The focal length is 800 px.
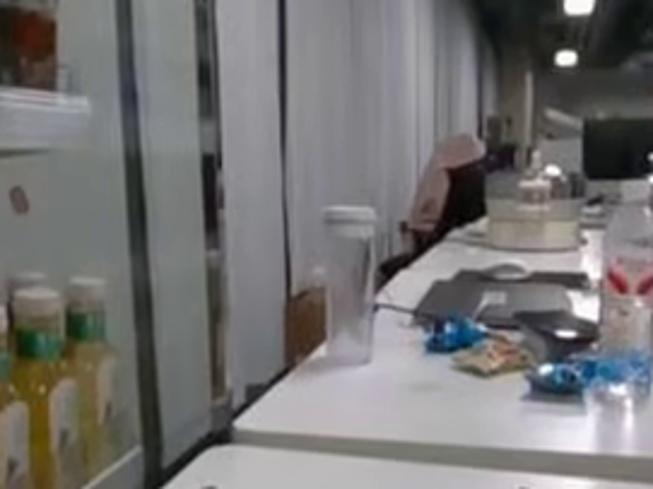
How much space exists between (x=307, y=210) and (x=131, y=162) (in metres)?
1.496

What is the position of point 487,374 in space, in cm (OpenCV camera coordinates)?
(18.9, 15.3, 92.4)

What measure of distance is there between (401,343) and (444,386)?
22.8 cm

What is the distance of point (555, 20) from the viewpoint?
684.3 centimetres

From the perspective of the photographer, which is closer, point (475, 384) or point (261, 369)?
point (475, 384)

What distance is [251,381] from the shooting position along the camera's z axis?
2.875m

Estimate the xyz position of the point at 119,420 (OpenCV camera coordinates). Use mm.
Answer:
(-217, 184, 816)

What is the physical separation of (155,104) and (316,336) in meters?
1.433

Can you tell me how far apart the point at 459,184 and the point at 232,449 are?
442.8 centimetres

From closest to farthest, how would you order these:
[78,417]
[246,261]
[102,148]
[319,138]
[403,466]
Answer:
[403,466] < [78,417] < [102,148] < [246,261] < [319,138]

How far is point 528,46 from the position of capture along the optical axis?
6.929 meters

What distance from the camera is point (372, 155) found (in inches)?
184.58

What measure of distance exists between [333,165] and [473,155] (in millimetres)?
1251

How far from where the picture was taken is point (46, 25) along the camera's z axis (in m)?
0.745

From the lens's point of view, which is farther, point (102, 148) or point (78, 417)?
point (102, 148)

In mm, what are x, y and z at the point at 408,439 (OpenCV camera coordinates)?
(75, 179, 718)

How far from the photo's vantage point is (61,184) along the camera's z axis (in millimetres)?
1782

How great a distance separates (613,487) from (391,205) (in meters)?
4.668

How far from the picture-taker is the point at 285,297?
3.257m

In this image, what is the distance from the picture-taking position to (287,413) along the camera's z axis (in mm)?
806

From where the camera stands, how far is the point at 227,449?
2.271ft

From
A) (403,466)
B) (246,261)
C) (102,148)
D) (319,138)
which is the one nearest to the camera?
(403,466)

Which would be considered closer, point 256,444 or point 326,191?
point 256,444
